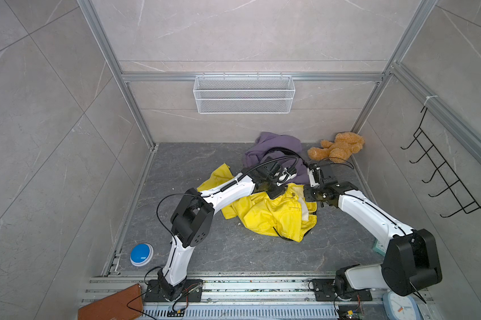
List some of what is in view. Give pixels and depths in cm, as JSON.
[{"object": "black wire hook rack", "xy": [422, 140], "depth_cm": 77.5}, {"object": "brown teddy bear", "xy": [345, 145], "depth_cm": 110.9}]
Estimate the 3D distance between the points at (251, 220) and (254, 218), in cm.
1.7
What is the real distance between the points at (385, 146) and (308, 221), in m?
0.526
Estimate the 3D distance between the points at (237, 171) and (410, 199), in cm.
75.6
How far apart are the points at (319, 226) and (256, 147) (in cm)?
52.4
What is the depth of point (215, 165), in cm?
113.2
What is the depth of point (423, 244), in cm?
44.6
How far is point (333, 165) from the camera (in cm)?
113.6
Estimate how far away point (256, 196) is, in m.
0.943
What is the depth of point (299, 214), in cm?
85.1
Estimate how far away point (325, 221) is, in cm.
92.9
